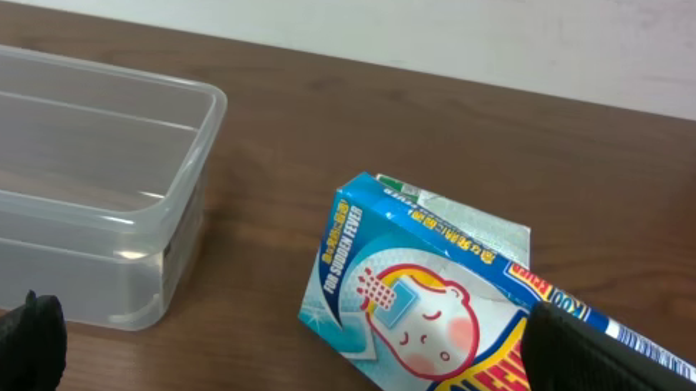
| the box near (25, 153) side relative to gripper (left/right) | left |
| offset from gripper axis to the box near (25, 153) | left by 191 millimeters, then down by 56 millimeters |
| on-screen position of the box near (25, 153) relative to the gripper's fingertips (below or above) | above |
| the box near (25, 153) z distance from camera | 328 millimeters |
